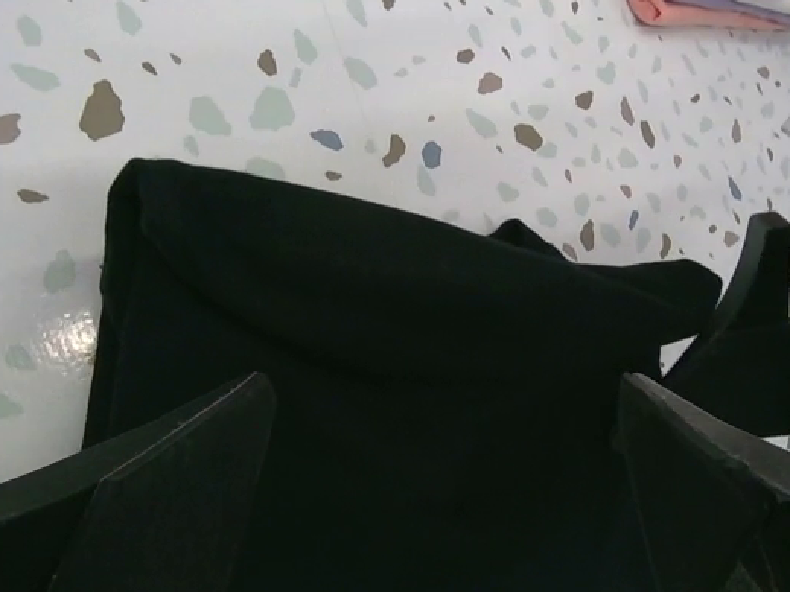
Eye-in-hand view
**What's the approach distance from the fingertips to the black cloth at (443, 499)? Reply in plain English.**
The black cloth lies ahead of the gripper tips, along the gripper axis, by 2.2 centimeters.

